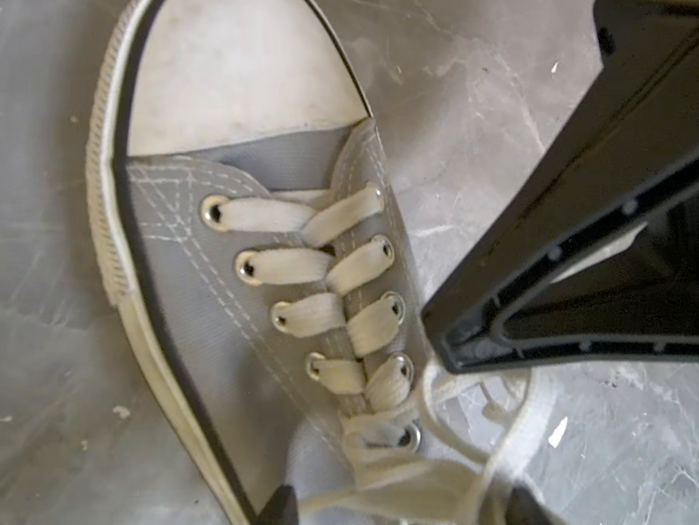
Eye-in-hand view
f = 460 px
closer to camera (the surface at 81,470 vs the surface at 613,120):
The surface at 613,120.
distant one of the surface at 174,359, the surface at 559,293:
The surface at 174,359.
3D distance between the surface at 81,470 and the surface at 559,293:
137 mm.
